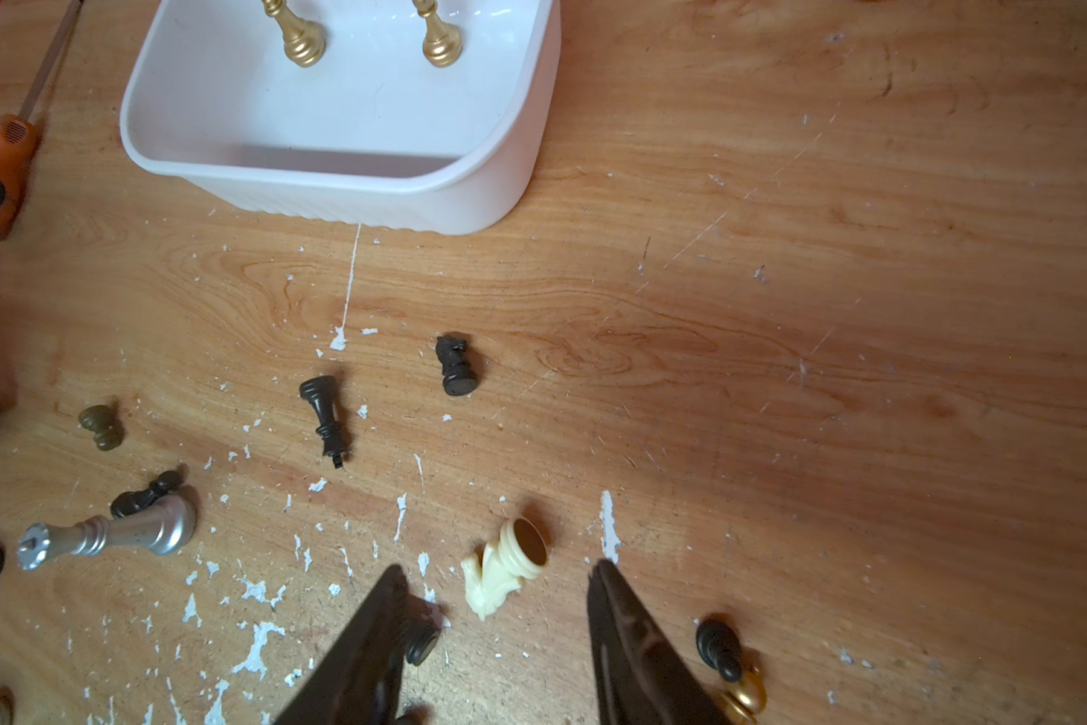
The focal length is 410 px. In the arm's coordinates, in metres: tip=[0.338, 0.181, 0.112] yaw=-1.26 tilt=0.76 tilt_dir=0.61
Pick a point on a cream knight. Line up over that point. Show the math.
Cream knight: at (521, 547)
Going straight down, the gripper lands at: (561, 529)
Offset right in the image: about -0.014 m
Offset up in the image: about -0.005 m
Image right, in the arm's axes = (cos(yaw), sin(yaw)) = (cos(-1.26), sin(-1.26)) = (0.306, -0.952)
Image up, in the arm's axes = (-sin(yaw), cos(yaw)) = (0.952, 0.306)
Move = offset right * image right + offset up * image up = -0.014 * (0.306, -0.952) + (-0.005) * (0.952, 0.306) = (-0.009, 0.012) m
New position = tip + move = (0.338, 0.181) + (-0.009, 0.012) = (0.329, 0.193) m
Length of the move = sqrt((-0.009)^2 + 0.012^2) = 0.015 m
Lined up before the move (within 0.02 m)? 0.015 < 0.02, so yes
